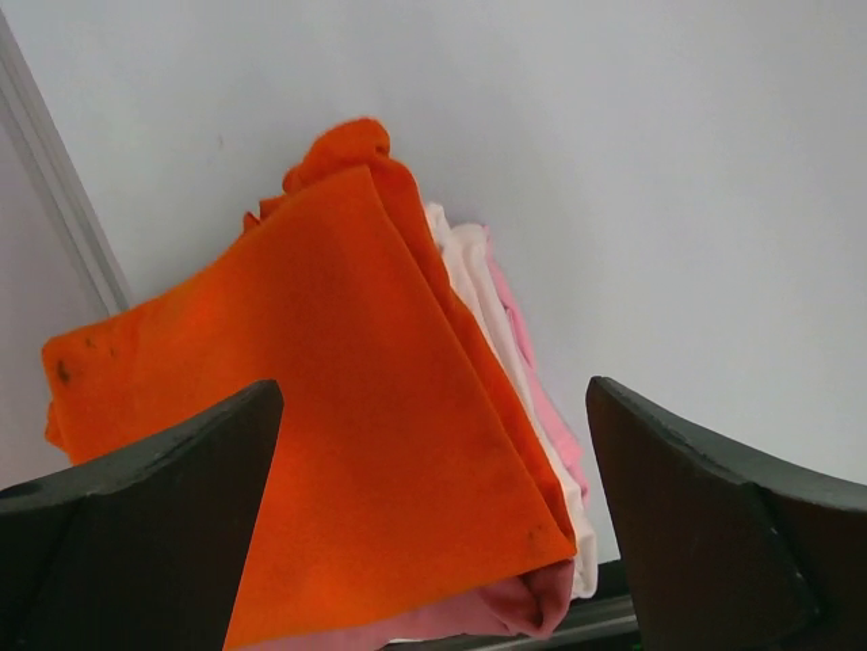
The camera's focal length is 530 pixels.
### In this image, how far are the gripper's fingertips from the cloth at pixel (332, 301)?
About 9 cm straight-line.

